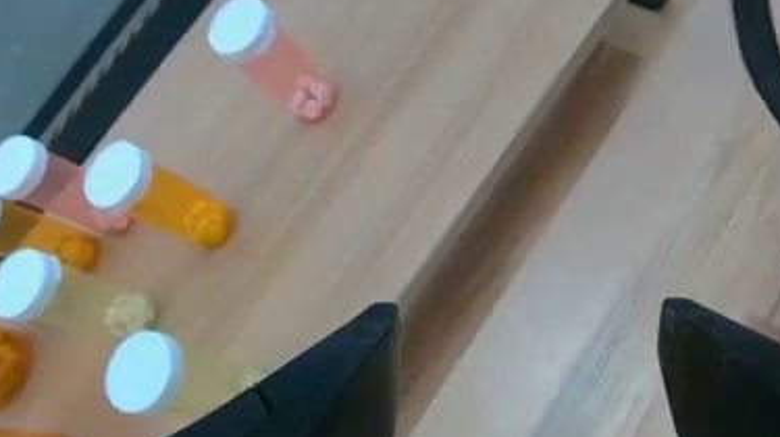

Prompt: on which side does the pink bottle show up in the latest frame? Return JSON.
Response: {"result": "left"}

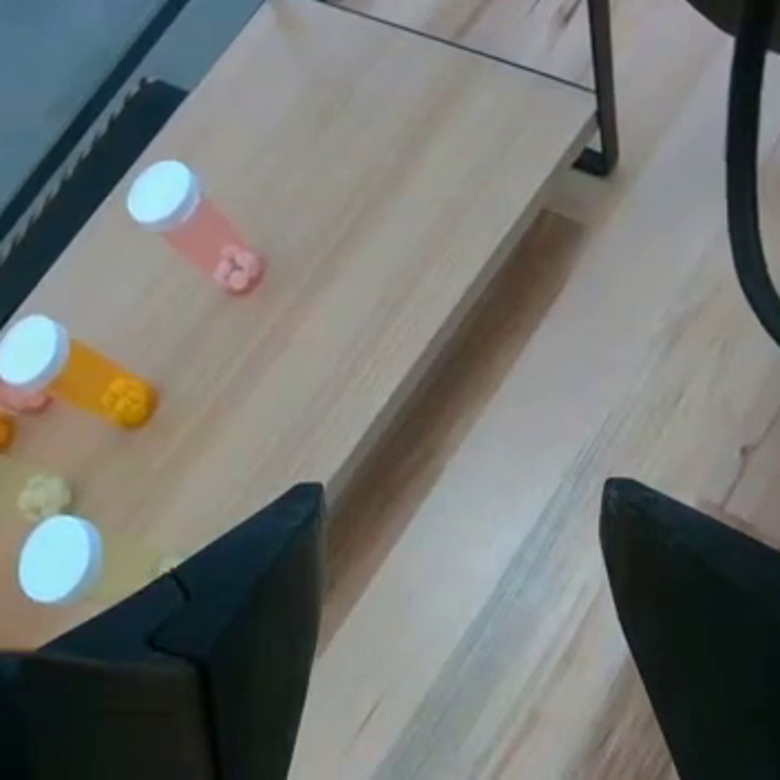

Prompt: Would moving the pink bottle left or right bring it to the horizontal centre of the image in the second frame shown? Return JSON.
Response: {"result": "right"}

